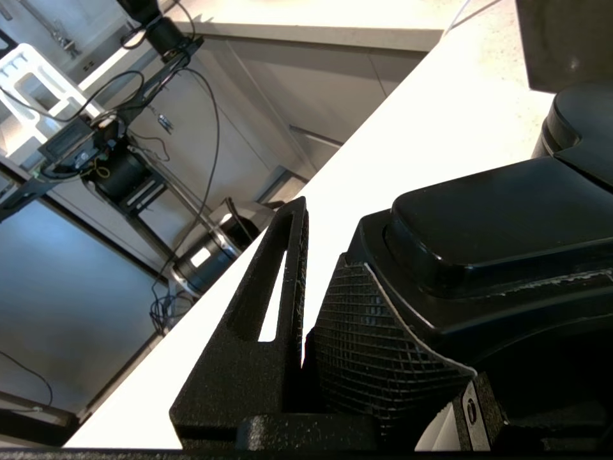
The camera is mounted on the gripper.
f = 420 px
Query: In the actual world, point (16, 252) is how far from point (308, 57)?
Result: 109.5 cm
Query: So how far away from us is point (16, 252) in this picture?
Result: 133.2 cm
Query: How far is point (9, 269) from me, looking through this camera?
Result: 134.0 cm
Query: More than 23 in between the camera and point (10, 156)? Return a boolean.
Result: true
